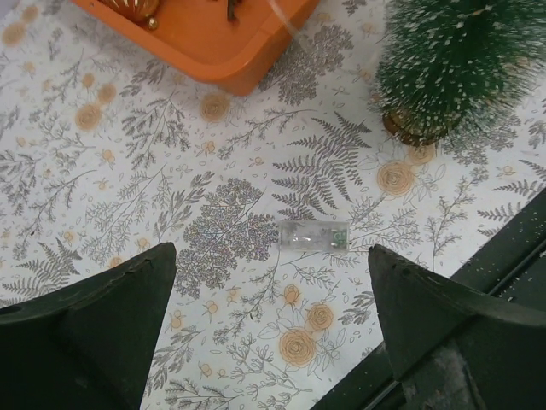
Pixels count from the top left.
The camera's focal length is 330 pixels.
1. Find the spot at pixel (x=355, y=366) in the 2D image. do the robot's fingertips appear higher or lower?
higher
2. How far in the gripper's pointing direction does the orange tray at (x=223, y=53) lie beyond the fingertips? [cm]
34.6
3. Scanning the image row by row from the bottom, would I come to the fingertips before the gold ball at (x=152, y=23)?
yes
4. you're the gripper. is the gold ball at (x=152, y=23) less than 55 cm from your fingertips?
yes
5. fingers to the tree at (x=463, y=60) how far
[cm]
19.4
